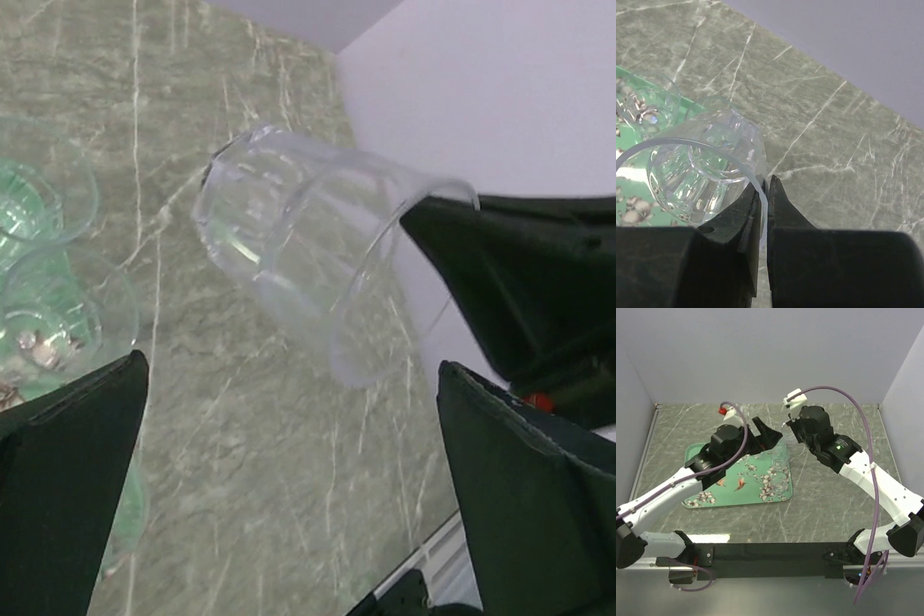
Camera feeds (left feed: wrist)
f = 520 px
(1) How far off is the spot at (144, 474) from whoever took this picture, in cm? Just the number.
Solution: 41.0
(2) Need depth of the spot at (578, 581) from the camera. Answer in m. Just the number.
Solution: 0.069
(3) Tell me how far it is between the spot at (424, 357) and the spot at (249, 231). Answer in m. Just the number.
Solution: 0.607
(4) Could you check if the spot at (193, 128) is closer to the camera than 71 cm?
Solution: Yes.
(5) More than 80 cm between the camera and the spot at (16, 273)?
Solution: No.
